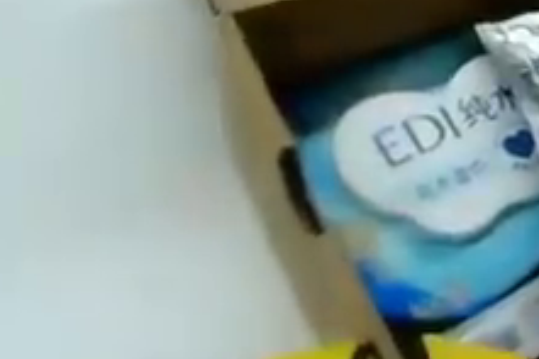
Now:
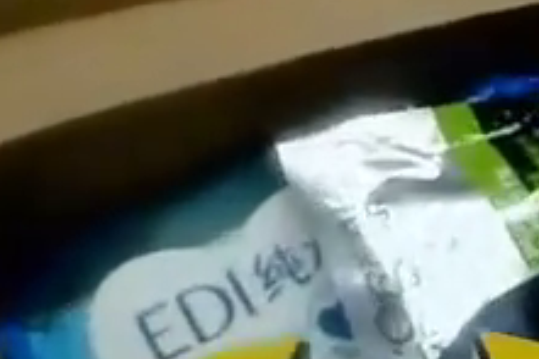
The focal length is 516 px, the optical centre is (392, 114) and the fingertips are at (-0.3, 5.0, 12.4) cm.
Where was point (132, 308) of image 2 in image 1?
[369, 129]
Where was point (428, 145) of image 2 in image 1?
out of view
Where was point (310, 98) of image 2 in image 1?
out of view
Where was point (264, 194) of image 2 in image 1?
[463, 58]
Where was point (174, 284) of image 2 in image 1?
[400, 114]
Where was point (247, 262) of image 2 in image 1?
[453, 102]
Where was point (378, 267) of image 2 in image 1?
out of view
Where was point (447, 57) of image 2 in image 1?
out of view
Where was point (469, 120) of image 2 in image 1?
out of view
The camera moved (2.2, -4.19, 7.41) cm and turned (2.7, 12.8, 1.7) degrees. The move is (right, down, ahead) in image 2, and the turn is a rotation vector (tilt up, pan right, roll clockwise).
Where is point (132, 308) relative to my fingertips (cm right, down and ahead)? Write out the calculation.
Same point in image 1: (369, 129)
Lens distortion: too large to triangulate
Depth by eye ≈ 13.5 cm
Right of the camera ≈ -7.9 cm
Down from the camera ≈ 5.9 cm
Offset = (right, down, depth) − fingertips = (-7.9, 5.9, 13.5) − (-0.3, 5.0, 12.4) = (-7.6, 0.9, 1.1) cm
Between the fingers? no
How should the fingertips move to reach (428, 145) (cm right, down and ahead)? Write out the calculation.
Same point in image 1: out of view, so can't triangulate
Depth by eye ≈ 18.8 cm
Right of the camera = (x − centre x) × depth ÷ focal length = (428 − 392) × 18.8 ÷ 516 = 1.3 cm
Down from the camera = (y − centre y) × depth ÷ focal length = (145 − 114) × 18.8 ÷ 516 = 1.1 cm
Offset = (right, down, depth) − fingertips = (1.3, 1.1, 18.8) − (-0.3, 5.0, 12.4) = (1.6, -3.9, 6.4) cm
Between the fingers? no
